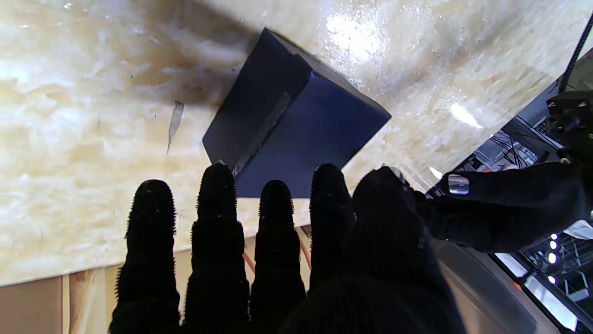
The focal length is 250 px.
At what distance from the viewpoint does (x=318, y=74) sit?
0.172 metres

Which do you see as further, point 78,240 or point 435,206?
point 78,240

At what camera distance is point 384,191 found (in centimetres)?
7.6

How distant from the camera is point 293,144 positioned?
21.1 cm

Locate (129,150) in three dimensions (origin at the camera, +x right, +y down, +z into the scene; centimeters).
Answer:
(-14.8, -1.4, 24.0)

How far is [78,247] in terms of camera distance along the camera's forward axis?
311 millimetres

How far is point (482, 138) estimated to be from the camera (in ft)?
2.456

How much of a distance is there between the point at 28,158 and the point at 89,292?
0.735ft

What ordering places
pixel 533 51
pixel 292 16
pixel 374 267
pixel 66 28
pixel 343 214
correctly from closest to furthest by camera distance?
pixel 374 267 → pixel 343 214 → pixel 66 28 → pixel 292 16 → pixel 533 51

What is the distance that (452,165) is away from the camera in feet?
2.754

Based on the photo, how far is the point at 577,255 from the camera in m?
2.461

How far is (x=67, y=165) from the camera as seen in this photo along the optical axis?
223mm

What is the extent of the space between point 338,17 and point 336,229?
210 mm

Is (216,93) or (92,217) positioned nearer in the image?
(216,93)

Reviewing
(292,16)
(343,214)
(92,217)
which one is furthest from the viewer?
(92,217)

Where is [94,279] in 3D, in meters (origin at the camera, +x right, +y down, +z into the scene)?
(-0.264, 0.157, 0.347)

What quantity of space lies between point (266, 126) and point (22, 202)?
9.40 inches

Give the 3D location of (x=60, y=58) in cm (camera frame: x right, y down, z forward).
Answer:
(-14.8, -7.0, 16.4)

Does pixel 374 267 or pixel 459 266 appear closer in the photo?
pixel 374 267

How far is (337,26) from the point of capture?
241 mm

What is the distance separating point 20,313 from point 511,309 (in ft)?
3.200

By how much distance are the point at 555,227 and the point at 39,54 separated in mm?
384
